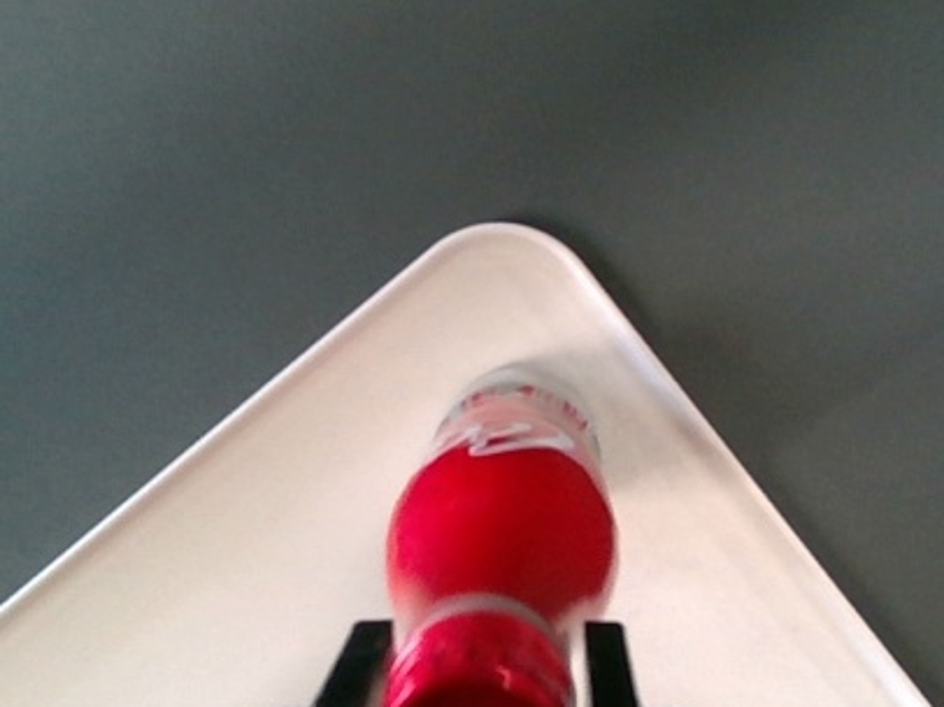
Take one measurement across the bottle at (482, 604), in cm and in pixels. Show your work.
Actual size ≈ 3.5 cm
Opposite edges: (392, 602), (592, 608)
Apparent size = √((592 - 392)² + (608 - 602)²) = 200 px
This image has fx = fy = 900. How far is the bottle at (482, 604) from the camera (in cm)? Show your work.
Depth = focal length · actual size / apparent size = 900 · 3.5 / 200 = 15.8 cm
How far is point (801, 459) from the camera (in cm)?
30.7
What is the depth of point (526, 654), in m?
0.12
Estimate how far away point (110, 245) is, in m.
0.32
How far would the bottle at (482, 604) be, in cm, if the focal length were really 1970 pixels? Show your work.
Depth = focal length · actual size / apparent size = 1970 · 3.5 / 200 = 34.5 cm
